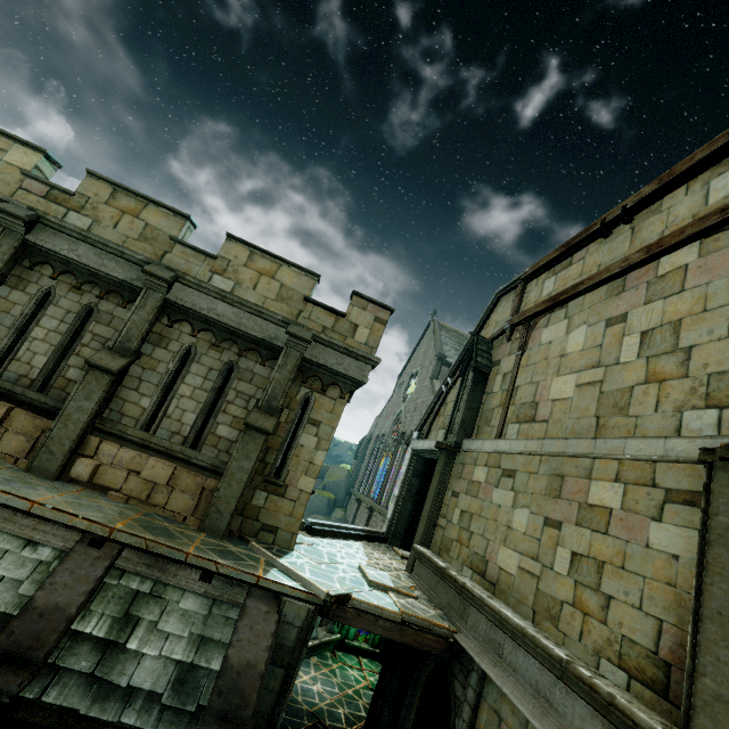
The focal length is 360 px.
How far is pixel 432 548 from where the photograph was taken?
10398mm

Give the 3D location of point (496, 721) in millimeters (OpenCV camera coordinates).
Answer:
(2016, 5472, 5586)

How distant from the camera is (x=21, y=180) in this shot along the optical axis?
28.0ft

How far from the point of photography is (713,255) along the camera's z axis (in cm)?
619

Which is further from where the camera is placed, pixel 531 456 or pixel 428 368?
pixel 428 368

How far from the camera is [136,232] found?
29.1 ft

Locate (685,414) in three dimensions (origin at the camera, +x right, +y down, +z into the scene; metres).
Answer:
(4.90, 0.76, 5.57)

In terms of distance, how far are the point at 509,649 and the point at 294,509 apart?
4.97m

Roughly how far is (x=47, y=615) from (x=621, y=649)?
26.0 feet

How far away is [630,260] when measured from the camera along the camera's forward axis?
7.71 m

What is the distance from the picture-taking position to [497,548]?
7.85 m

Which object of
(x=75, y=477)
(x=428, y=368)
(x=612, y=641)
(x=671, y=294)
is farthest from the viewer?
(x=428, y=368)

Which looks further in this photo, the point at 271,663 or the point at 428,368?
the point at 428,368

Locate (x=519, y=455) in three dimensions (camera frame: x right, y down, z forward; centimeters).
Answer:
(358, 209, 840)

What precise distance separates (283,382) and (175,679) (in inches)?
217

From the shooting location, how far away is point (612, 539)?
552 centimetres

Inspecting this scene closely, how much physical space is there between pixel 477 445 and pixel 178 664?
8104mm

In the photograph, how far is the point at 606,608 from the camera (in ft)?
17.0

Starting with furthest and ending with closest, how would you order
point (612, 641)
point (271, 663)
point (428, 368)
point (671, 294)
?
point (428, 368) → point (671, 294) → point (271, 663) → point (612, 641)

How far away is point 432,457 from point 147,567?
10136 millimetres

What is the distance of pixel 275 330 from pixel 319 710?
11052 mm

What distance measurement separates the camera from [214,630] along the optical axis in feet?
19.5

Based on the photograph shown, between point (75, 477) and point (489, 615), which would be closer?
point (489, 615)
